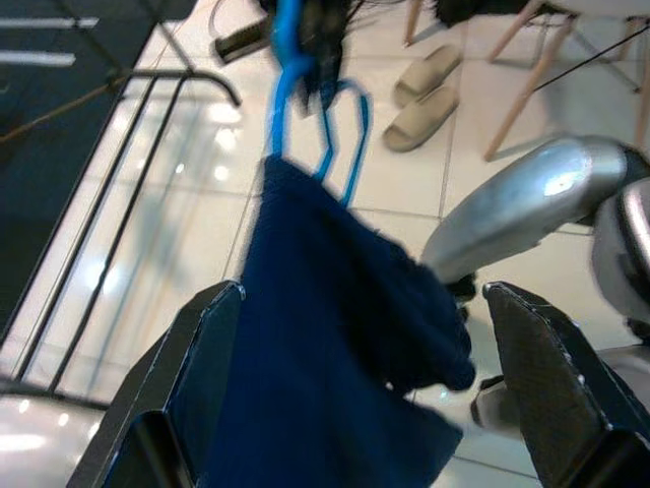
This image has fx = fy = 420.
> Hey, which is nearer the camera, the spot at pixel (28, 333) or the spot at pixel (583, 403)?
The spot at pixel (583, 403).
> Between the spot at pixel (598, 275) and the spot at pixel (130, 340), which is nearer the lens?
The spot at pixel (598, 275).
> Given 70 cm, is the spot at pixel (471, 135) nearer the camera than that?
No.
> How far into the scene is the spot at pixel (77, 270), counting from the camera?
Roughly 112.5 cm.
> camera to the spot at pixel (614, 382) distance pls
Roughly 7.1 cm.
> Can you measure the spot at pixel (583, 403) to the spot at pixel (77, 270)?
Roughly 128.4 cm.
